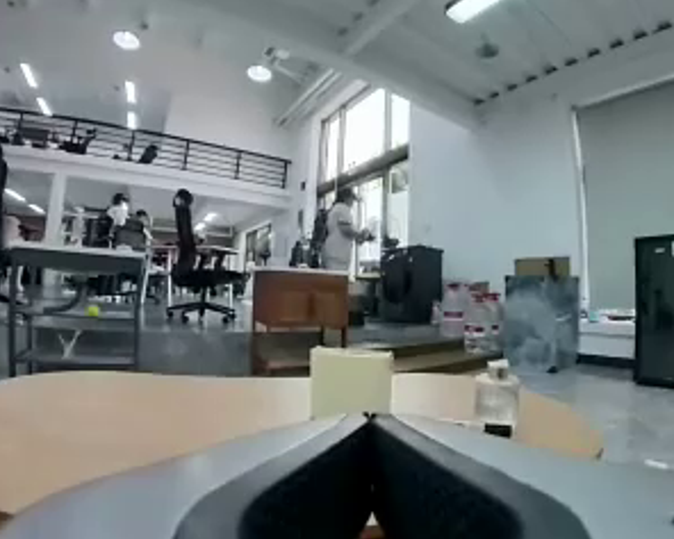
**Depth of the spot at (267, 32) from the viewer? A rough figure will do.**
2.4 metres.

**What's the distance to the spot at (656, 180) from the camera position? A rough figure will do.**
2.3 metres.

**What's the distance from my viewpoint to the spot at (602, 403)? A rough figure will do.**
1.7 metres.

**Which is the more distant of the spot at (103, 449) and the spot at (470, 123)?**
The spot at (470, 123).

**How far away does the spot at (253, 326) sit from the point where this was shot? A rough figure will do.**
2.4 metres.

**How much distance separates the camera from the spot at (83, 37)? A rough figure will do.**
4.5 metres.

